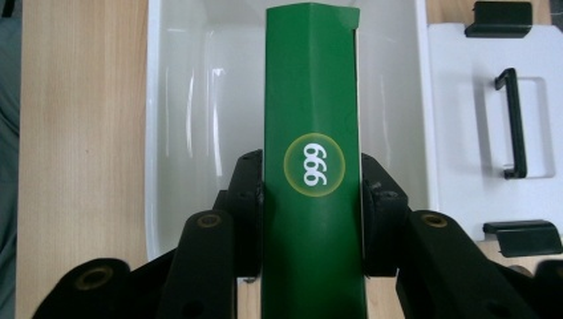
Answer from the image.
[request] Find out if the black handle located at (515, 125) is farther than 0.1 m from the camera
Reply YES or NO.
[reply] YES
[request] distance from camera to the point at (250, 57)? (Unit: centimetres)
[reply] Depth: 30.6 cm.
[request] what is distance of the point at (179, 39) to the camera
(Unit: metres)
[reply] I'd say 0.248 m.
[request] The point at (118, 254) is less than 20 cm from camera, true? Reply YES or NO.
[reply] NO
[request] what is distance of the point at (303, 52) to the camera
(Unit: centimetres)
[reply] Depth: 8.9 cm.
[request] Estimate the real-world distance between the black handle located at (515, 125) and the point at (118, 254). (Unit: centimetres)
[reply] approx 39.3 cm
